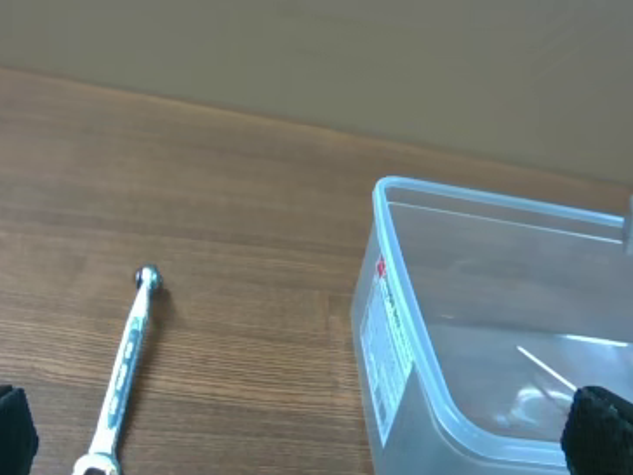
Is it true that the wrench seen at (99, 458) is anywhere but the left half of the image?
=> no
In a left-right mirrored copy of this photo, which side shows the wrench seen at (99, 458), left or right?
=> right
